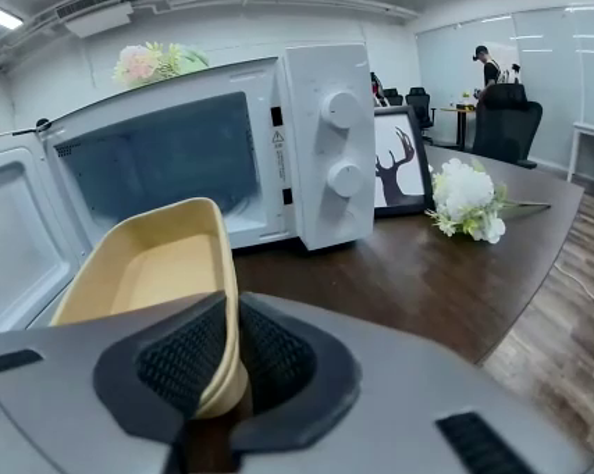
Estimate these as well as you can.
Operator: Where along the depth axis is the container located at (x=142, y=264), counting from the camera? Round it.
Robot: approximately 16 cm
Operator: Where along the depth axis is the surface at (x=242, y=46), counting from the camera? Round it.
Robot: approximately 240 cm
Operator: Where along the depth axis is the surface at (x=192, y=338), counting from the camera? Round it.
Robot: approximately 8 cm
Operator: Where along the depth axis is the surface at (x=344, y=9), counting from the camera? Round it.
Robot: approximately 262 cm
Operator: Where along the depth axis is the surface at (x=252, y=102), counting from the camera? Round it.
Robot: approximately 20 cm
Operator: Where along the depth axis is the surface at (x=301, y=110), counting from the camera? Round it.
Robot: approximately 20 cm
